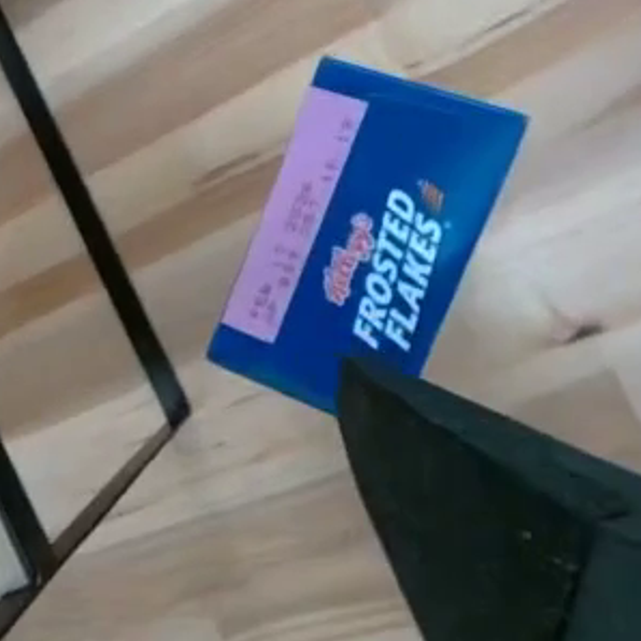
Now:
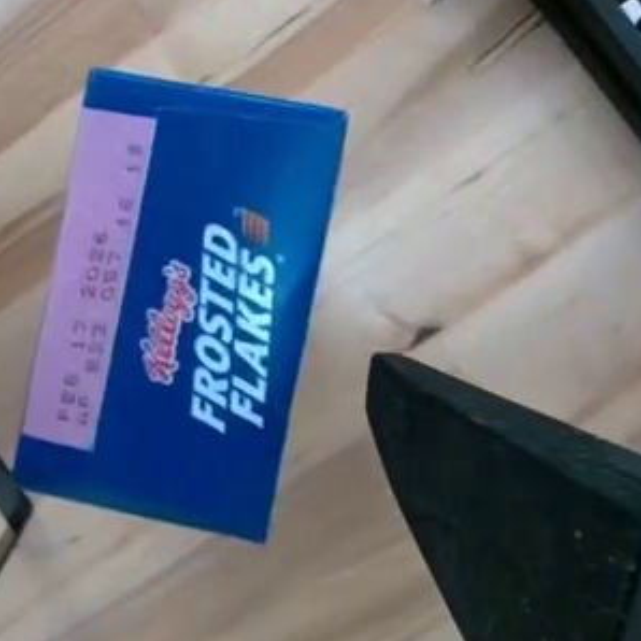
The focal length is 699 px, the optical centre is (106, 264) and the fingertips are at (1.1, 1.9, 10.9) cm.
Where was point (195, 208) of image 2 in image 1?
[386, 176]
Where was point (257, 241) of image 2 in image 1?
[430, 208]
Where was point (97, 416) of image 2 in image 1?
[281, 319]
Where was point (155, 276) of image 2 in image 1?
[345, 223]
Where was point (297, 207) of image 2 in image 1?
[470, 186]
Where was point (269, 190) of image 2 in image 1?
[450, 170]
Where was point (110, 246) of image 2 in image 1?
[313, 194]
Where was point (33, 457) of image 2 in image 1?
[226, 341]
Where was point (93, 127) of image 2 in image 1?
[316, 103]
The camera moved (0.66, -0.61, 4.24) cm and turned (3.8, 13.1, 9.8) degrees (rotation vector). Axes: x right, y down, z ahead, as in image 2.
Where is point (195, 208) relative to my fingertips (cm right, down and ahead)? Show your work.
Same point in image 1: (386, 176)
Lens distortion: small
Corrected for the turn = (386, 176) rotated by (-3.8, -13.1, -9.8) degrees = (199, 196)
Shift in y = 196 - 208 = -12 px
Pixels from centre = 196 - 264 = -68 px
Depth = (focal length * move down - pixels from centre * move ahead) / shift = (699 * (-0.61) - (-68) * 4.24) / (-12) = (-426.39 - (-288.32)) / (-12) = -138.07 / (-12) = 11.5 cm
Right of the camera = (x - centre x) * depth / focal length = (195 - 106) * 11.5 / 699 = 1.5 cm
Down from the camera = (y - centre y) * depth / focal length = (208 - 264) * 11.5 / 699 = -0.9 cm
Offset = (right, down, depth) - fingertips = (1.5, -0.9, 11.5) - (1.1, 1.9, 10.9) = (0.4, -2.8, 0.6) cm
Is that point where the fingertips would close? no
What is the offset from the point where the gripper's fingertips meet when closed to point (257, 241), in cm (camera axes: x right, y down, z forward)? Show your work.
Same point in image 1: (430, 208)
Lens distortion: small
Corrected for the turn = (430, 208) rotated by (-3.8, -13.1, -9.8) degrees = (242, 220)
Shift in y = 220 - 241 = -21 px
Pixels from centre = 220 - 264 = -44 px
Depth = (focal length * move down - pixels from centre * move ahead) / shift = (699 * (-0.61) - (-44) * 4.24) / (-21) = (-426.39 - (-186.56)) / (-21) = -239.83 / (-21) = 11.4 cm
Right of the camera = (x - centre x) * depth / focal length = (257 - 106) * 11.4 / 699 = 2.5 cm
Down from the camera = (y - centre y) * depth / focal length = (241 - 264) * 11.4 / 699 = -0.4 cm
Offset = (right, down, depth) - fingertips = (2.5, -0.4, 11.4) - (1.1, 1.9, 10.9) = (1.4, -2.3, 0.5) cm
Is that point where the fingertips would close? no
